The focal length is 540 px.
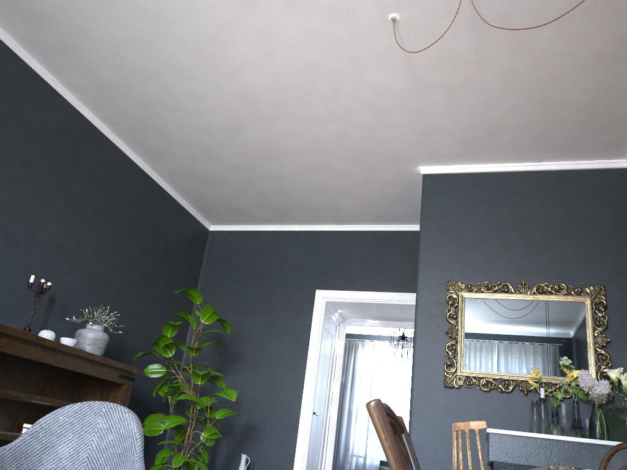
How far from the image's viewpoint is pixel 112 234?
4.57 m

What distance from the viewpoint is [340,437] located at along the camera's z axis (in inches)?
369

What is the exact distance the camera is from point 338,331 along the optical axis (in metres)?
6.19

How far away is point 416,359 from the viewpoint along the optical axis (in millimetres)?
3877

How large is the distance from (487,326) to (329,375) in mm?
2498

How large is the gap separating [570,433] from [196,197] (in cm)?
388

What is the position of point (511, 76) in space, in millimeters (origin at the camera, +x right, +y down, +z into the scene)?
(1210, -1020, 3318)

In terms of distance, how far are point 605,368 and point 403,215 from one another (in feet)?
7.61

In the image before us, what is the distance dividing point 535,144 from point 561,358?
1527 millimetres

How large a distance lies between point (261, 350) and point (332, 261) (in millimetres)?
1156

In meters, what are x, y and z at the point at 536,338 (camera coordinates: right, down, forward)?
(1.52, 0.65, 3.69)

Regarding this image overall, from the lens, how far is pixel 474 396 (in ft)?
12.1

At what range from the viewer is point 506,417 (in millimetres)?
3571

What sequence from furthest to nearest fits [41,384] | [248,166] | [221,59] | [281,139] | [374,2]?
[248,166]
[281,139]
[41,384]
[221,59]
[374,2]

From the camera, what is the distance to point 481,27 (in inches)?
117

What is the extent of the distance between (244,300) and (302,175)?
1.62m

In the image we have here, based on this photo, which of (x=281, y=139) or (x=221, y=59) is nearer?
(x=221, y=59)

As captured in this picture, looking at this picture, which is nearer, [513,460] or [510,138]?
[513,460]

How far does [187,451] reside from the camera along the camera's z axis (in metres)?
4.15

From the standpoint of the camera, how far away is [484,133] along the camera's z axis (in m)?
3.90

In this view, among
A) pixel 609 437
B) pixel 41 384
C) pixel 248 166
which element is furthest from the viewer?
pixel 248 166

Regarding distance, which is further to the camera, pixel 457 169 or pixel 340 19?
pixel 457 169

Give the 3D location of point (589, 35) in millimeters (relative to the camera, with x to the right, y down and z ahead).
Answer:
(1496, -1131, 2944)
